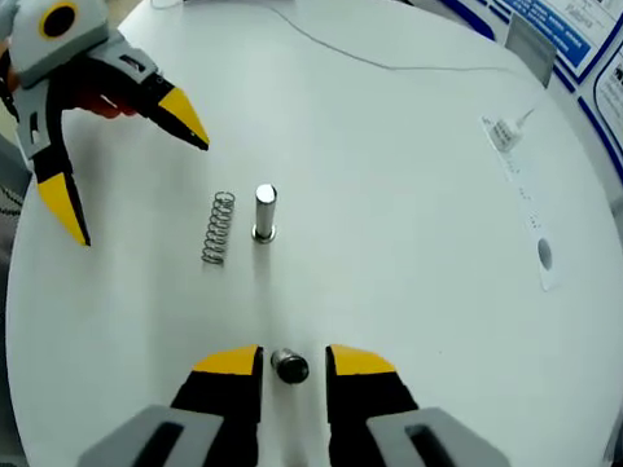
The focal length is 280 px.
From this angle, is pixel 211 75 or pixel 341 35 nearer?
pixel 211 75

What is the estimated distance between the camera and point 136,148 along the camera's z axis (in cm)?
20.4

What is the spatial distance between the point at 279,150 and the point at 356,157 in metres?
0.07

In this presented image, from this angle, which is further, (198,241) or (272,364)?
(198,241)

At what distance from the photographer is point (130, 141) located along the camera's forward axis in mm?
205

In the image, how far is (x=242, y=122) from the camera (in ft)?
0.77

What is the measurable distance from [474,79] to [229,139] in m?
0.46

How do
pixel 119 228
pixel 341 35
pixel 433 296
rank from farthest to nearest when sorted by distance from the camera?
pixel 341 35
pixel 433 296
pixel 119 228

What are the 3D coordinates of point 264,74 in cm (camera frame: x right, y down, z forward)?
(-5.1, -18.1, 26.9)

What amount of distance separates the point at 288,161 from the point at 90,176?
186 millimetres

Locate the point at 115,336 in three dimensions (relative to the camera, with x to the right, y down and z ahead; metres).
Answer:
(-0.136, 0.076, 0.146)

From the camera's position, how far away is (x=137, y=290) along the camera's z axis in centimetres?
16.3

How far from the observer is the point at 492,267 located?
9.04 inches

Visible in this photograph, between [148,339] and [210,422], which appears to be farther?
[148,339]

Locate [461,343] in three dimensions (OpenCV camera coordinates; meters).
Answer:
(0.129, 0.095, 0.195)

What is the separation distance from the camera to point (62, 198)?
10.9 cm

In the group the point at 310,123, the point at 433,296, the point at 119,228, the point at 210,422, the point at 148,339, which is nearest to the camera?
the point at 210,422

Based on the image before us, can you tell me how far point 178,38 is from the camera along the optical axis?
28.1cm

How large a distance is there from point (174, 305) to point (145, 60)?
7.00 inches

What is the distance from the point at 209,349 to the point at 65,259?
0.14 meters

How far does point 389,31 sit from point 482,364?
525 mm

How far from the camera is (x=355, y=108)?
0.893ft

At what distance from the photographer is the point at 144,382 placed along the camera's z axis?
0.14 m
